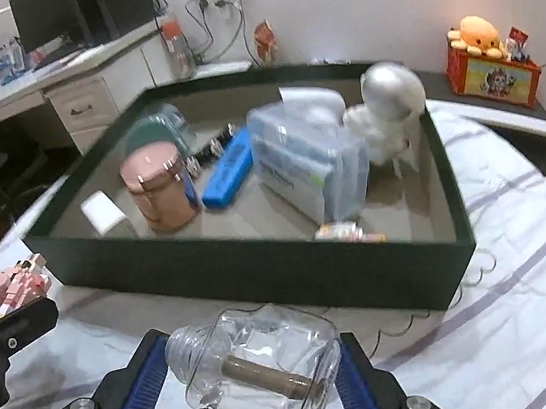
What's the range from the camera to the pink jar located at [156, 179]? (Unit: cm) 21.9 cm.
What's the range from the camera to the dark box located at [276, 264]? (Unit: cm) 16.3 cm.
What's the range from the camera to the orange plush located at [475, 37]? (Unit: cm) 72.1 cm.
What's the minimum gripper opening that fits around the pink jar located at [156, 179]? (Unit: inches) I'd say 1.7 in.
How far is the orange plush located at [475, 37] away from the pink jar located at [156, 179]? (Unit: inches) ~44.2 in
